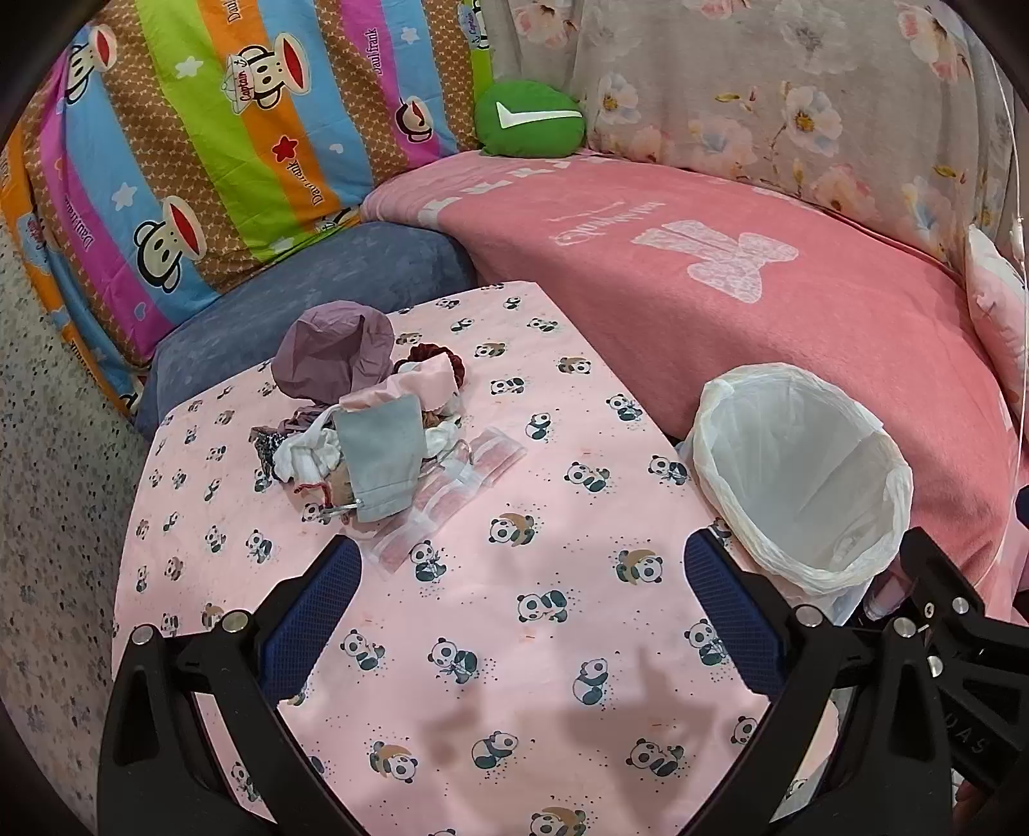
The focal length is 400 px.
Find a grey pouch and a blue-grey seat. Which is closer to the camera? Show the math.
Grey pouch: pixel (380, 439), depth: about 29.3 cm
Blue-grey seat: pixel (387, 268), depth: about 71.4 cm
Depths: 29.3 < 71.4
Closer: grey pouch
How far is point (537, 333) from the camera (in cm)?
46.8
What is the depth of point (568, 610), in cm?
25.2
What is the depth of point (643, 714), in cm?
19.5
